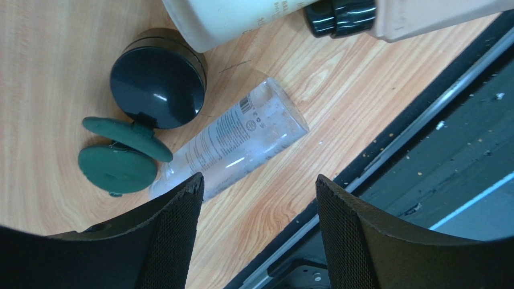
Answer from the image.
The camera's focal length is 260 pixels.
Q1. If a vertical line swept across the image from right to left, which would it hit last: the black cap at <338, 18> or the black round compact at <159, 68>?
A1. The black round compact

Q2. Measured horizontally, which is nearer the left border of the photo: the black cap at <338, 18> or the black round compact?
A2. The black round compact

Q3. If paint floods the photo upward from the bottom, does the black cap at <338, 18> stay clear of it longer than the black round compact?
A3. Yes

